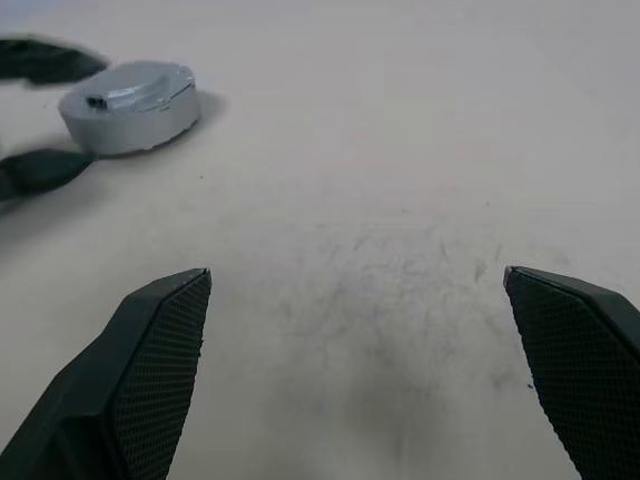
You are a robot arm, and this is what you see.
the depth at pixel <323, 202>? 22 cm.
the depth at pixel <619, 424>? 7 cm.
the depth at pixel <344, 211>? 22 cm.
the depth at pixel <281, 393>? 15 cm.
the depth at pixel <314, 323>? 17 cm.
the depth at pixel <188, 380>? 9 cm.
